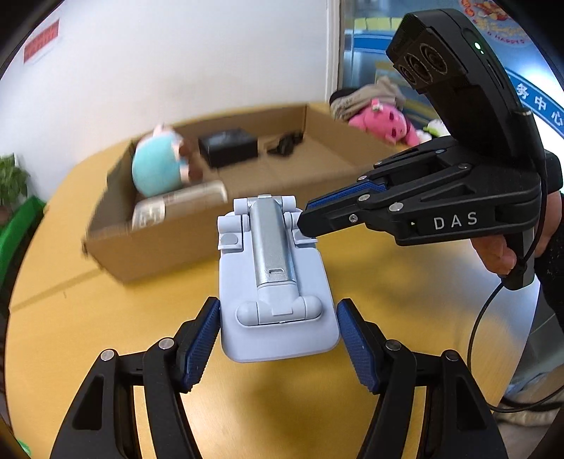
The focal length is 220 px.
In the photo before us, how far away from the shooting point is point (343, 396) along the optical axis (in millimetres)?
142

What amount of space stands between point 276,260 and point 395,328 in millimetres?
157

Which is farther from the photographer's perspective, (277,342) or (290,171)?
(290,171)

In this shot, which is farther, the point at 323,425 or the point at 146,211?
the point at 146,211

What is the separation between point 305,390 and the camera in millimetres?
149

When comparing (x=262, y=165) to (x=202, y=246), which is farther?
(x=262, y=165)

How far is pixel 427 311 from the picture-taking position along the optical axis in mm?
190

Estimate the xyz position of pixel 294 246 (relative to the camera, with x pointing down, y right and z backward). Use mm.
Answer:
(2, 9, -130)

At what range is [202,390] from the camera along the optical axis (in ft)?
0.479

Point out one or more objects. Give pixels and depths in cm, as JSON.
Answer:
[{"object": "yellow table", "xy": [105, 318], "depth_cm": 18.3}]

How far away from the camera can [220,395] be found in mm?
144

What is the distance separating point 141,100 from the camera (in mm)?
627

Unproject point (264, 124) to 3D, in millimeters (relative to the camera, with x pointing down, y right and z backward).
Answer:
(-297, -36, -485)

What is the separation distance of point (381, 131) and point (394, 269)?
1.570 feet

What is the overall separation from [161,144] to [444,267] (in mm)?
448

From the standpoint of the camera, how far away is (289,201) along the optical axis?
14.4 centimetres

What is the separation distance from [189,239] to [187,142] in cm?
33.8

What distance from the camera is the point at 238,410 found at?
5.35 inches
